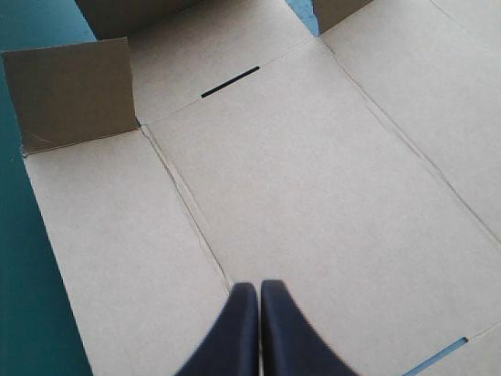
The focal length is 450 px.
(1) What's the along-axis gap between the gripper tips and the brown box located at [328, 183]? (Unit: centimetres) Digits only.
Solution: 21.8
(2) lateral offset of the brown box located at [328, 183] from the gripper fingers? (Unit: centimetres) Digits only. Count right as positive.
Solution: 5.7
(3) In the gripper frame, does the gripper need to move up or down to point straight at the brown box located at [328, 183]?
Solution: down
